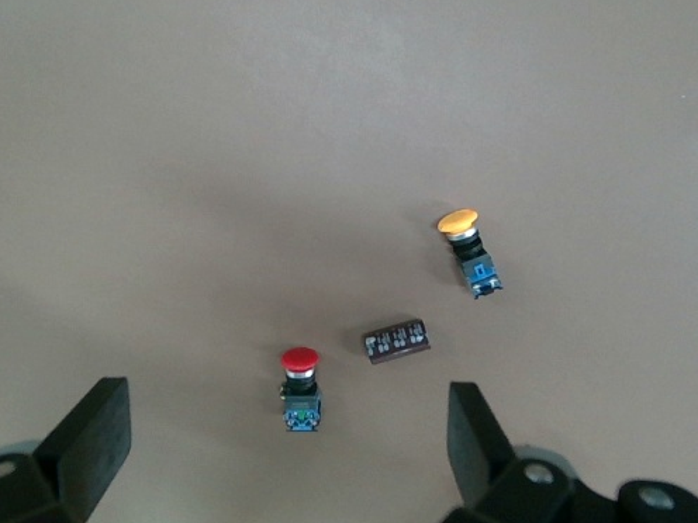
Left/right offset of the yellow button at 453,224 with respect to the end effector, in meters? 0.129 m to the right.
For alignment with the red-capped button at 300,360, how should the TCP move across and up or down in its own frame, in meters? 0.015 m to the left, then 0.146 m down.
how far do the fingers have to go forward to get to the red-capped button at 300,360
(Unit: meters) Roughly 0.363 m.
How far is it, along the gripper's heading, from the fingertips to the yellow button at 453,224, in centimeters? Roughly 34.2 cm.
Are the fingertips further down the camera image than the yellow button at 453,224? Yes.
